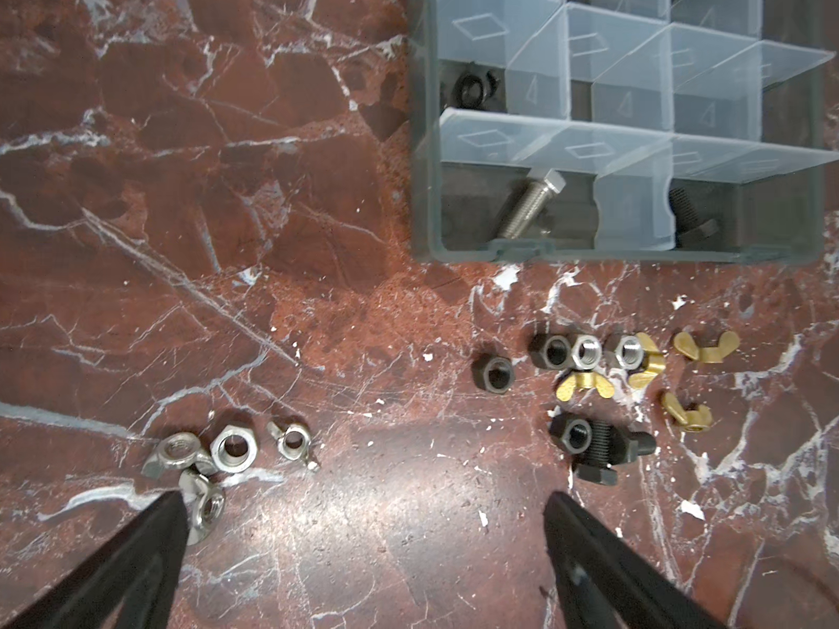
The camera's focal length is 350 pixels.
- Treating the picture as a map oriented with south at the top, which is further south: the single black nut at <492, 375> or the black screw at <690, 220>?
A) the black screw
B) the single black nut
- A)
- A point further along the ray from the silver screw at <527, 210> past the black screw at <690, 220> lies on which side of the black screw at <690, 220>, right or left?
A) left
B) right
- B)
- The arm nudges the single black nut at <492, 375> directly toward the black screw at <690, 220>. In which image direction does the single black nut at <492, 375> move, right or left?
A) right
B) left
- A)
